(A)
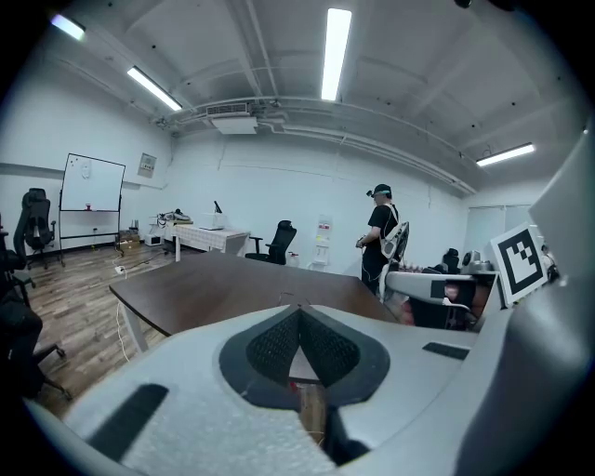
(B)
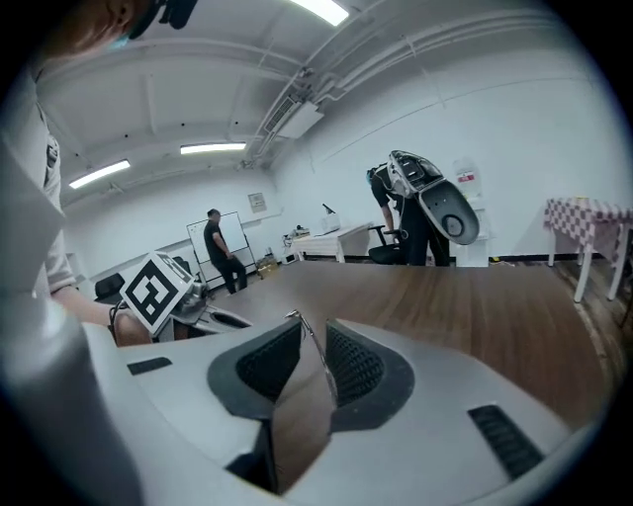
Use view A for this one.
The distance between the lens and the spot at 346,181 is 2.70 m.
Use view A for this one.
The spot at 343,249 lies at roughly 2.74 m from the camera.
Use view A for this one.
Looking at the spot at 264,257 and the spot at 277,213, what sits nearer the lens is the spot at 264,257.
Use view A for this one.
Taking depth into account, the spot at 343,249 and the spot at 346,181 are 1.39 m apart.
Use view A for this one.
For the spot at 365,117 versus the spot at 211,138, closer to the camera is the spot at 365,117.
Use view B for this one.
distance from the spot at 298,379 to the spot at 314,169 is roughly 3.42 m
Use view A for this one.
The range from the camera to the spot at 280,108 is 2.10 m.
